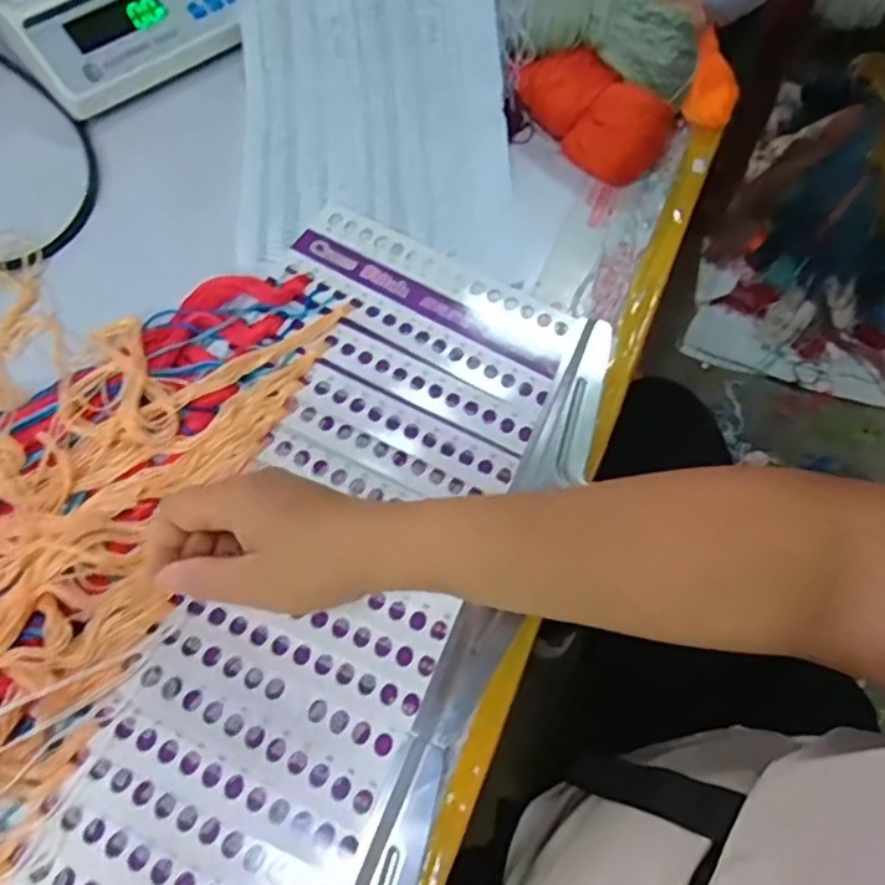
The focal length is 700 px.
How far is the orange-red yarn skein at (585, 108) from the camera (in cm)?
55.6
